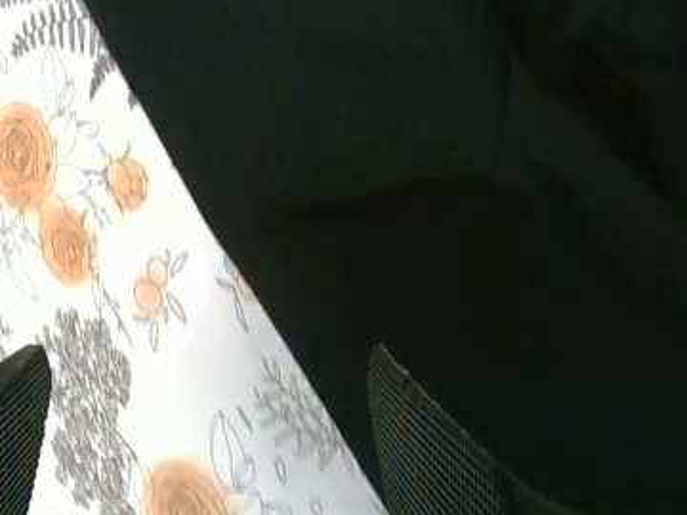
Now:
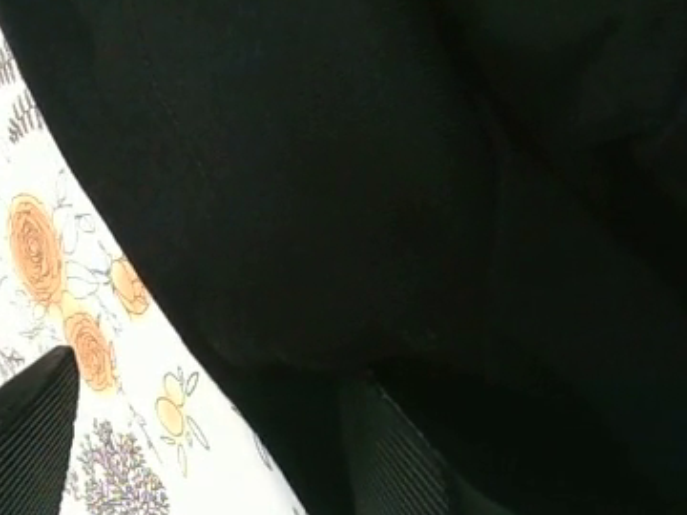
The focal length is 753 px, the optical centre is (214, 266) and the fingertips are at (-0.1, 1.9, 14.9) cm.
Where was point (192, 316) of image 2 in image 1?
[222, 180]
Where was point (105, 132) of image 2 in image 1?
[164, 32]
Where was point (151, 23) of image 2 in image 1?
out of view
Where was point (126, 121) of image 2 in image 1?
[187, 22]
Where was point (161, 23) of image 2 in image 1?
out of view
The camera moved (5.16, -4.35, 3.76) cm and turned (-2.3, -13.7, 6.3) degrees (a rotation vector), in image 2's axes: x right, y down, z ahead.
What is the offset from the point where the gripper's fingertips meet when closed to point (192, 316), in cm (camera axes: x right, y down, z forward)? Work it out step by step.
Match in image 1: (222, 180)
Lens distortion: small
Without the rotation = (222, 180) rotated by (2.3, 13.7, -6.3) degrees = (395, 136)
Shift in x = 395 − 192 = 203 px
Pixels from centre = 395 − 214 = 181 px
Depth = (focal length × move right − pixels from centre × move ahead) ÷ shift = (753 × 5.16 − 181 × 3.76) ÷ 203 = (3885.48 − 680.56) ÷ 203 = 3204.92 ÷ 203 = 15.8 cm
Right of the camera = (x − centre x) × depth ÷ focal length = (192 − 214) × 15.8 ÷ 753 = -0.5 cm
Down from the camera = (y − centre y) × depth ÷ focal length = (316 − 266) × 15.8 ÷ 753 = 1.0 cm
From the fingertips = (right, down, depth) − fingertips = (-0.5, 1.0, 15.8) − (-0.1, 1.9, 14.9) = (-0.4, -0.9, 0.9) cm
Between the fingers? maybe
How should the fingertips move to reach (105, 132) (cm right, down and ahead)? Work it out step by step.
Match in image 1: (164, 32)
Lens distortion: small
Without the rotation = (164, 32) rotated by (2.3, 13.7, -6.3) degrees = (318, -7)
Shift in x = 318 − 105 = 213 px
Pixels from centre = 318 − 214 = 104 px
Depth = (focal length × move right − pixels from centre × move ahead) ÷ shift = (753 × 5.16 − 104 × 3.76) ÷ 213 = (3885.48 − 391.04) ÷ 213 = 3494.44 ÷ 213 = 16.4 cm
Right of the camera = (x − centre x) × depth ÷ focal length = (105 − 214) × 16.4 ÷ 753 = -2.4 cm
Down from the camera = (y − centre y) × depth ÷ focal length = (132 − 266) × 16.4 ÷ 753 = -2.9 cm
From the fingertips = (right, down, depth) − fingertips = (-2.4, -2.9, 16.4) − (-0.1, 1.9, 14.9) = (-2.3, -4.8, 1.5) cm
Between the fingers? no
